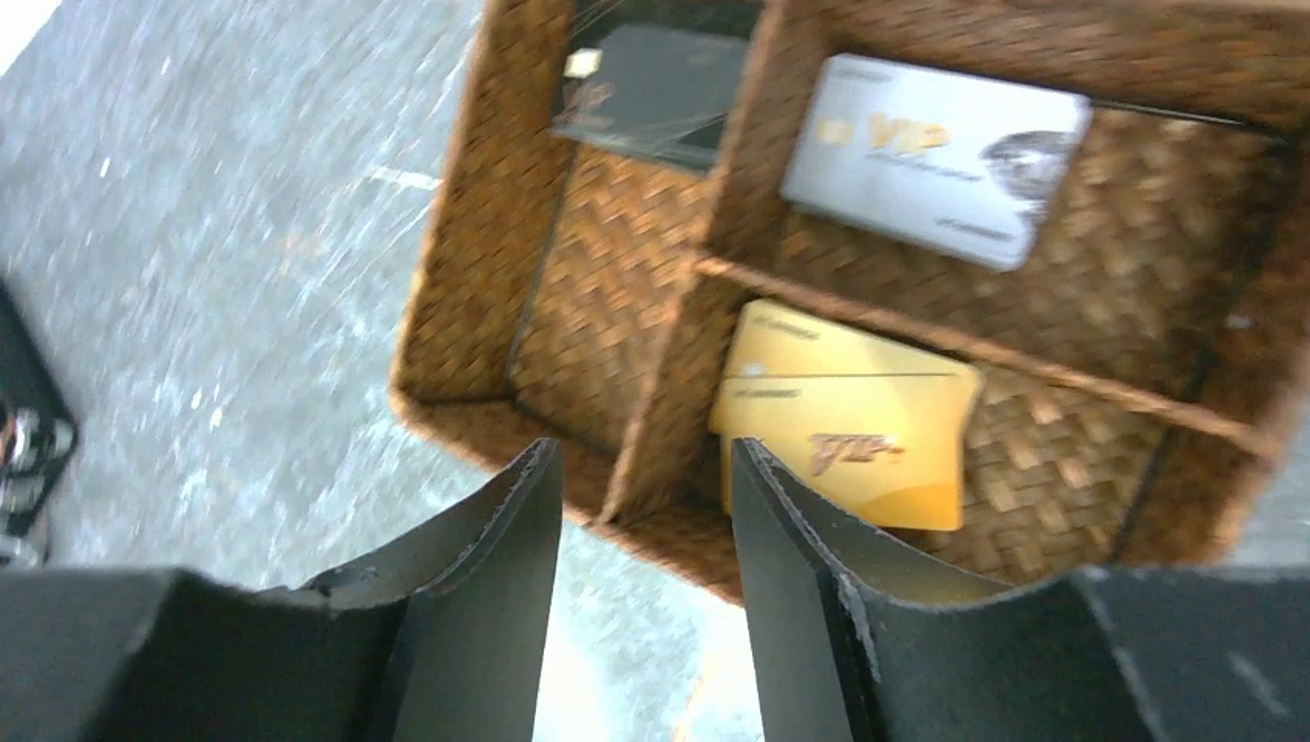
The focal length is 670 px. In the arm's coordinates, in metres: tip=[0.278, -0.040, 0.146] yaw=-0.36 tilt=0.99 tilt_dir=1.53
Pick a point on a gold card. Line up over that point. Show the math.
Gold card: at (788, 343)
Spot straight below the gripper: (781, 426)
Error right in the image ≈ 0.003 m
Error up in the image ≈ 0.031 m
Image right, in the arm's axes = (cos(yaw), sin(yaw)) = (cos(-0.36), sin(-0.36)) = (0.936, -0.352)
Image up, in the arm's axes = (-sin(yaw), cos(yaw)) = (0.352, 0.936)
Move = error right × image right + error up × image up = 0.003 × (0.936, -0.352) + 0.031 × (0.352, 0.936) = (0.014, 0.028) m
Goal = tip + move = (0.278, -0.040) + (0.014, 0.028) = (0.292, -0.012) m
Length of the move = √(0.014² + 0.028²) = 0.031 m
Lined up before moving (within 0.02 m)? 0.031 ≥ 0.02, so no
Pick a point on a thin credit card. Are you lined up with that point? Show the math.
Thin credit card: at (935, 150)
Spot straight below the gripper: (781, 426)
Error right in the image ≈ 0.055 m
Error up in the image ≈ 0.095 m
Image right, in the arm's axes = (cos(yaw), sin(yaw)) = (cos(-0.36), sin(-0.36)) = (0.936, -0.352)
Image up, in the arm's axes = (-sin(yaw), cos(yaw)) = (0.352, 0.936)
Move = error right × image right + error up × image up = 0.055 × (0.936, -0.352) + 0.095 × (0.352, 0.936) = (0.085, 0.070) m
Goal = tip + move = (0.278, -0.040) + (0.085, 0.070) = (0.363, 0.030) m
Length of the move = √(0.085² + 0.070²) = 0.110 m
Lined up (within 0.02 m)? 0.110 ≥ 0.02, so no
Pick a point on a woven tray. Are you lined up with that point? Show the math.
Woven tray: at (598, 262)
Spot straight below the gripper: (781, 426)
Error right in the image ≈ -0.090 m
Error up in the image ≈ 0.073 m
Image right, in the arm's axes = (cos(yaw), sin(yaw)) = (cos(-0.36), sin(-0.36)) = (0.936, -0.352)
Image up, in the arm's axes = (-sin(yaw), cos(yaw)) = (0.352, 0.936)
Move = error right × image right + error up × image up = -0.090 × (0.936, -0.352) + 0.073 × (0.352, 0.936) = (-0.059, 0.100) m
Goal = tip + move = (0.278, -0.040) + (-0.059, 0.100) = (0.219, 0.060) m
Length of the move = √((-0.059)² + 0.100²) = 0.116 m
Lined up (within 0.02 m)? 0.116 ≥ 0.02, so no
